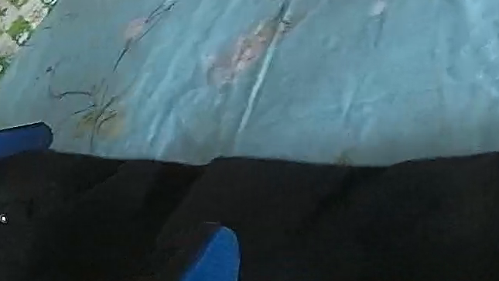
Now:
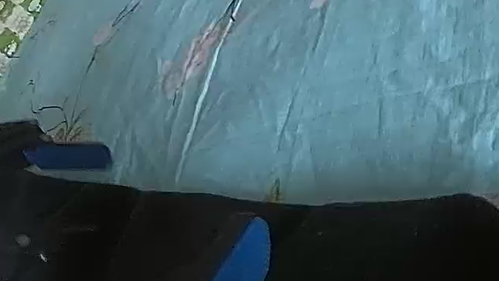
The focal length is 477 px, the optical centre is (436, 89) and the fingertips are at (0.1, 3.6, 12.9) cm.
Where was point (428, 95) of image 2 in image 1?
[480, 84]
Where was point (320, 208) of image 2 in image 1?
[389, 168]
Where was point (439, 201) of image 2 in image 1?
[495, 154]
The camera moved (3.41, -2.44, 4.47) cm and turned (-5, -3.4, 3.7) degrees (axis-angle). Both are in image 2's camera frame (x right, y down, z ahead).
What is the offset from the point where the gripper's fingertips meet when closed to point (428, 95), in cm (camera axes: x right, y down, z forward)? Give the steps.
Same point in image 1: (480, 84)
Lens distortion: small
Without the rotation = (480, 84) rotated by (5, 3.4, -3.7) degrees = (507, 38)
Disparity in x = 507 - 428 = 79 px
Pixels from centre = 507 - 436 = 71 px
Depth = (focal length × move right - pixels from centre × move ahead) / disparity = (477 × 3.41 - 71 × 4.47) / 79 = (1626.57 - 317.37) / 79 = 1309.2 / 79 = 16.6 cm
Right of the camera = (x - centre x) × depth / focal length = (428 - 436) × 16.6 / 477 = -0.3 cm
Down from the camera = (y - centre y) × depth / focal length = (95 - 89) × 16.6 / 477 = 0.2 cm
From the fingertips = (right, down, depth) - fingertips = (-0.3, 0.2, 16.6) - (0.1, 3.6, 12.9) = (-0.4, -3.4, 3.7) cm
Between the fingers? no
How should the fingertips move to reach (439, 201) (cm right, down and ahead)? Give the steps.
Same point in image 1: (495, 154)
Lens distortion: small
Without the rotation = (495, 154) rotated by (5, 3.4, -3.7) degrees = (526, 108)
Disparity in y = 108 - 201 = -93 px
Pixels from centre = 108 - 89 = 19 px
Depth = (focal length × move down - pixels from centre × move ahead) / disparity = (477 × (-2.44) - 19 × 4.47) / (-93) = (-1163.88 - 84.93) / (-93) = -1248.81 / (-93) = 13.4 cm
Right of the camera = (x - centre x) × depth / focal length = (439 - 436) × 13.4 / 477 = 0.1 cm
Down from the camera = (y - centre y) × depth / focal length = (201 - 89) × 13.4 / 477 = 3.1 cm
From the fingertips = (right, down, depth) - fingertips = (0.1, 3.1, 13.4) - (0.1, 3.6, 12.9) = (0.0, -0.5, 0.5) cm
Between the fingers? yes
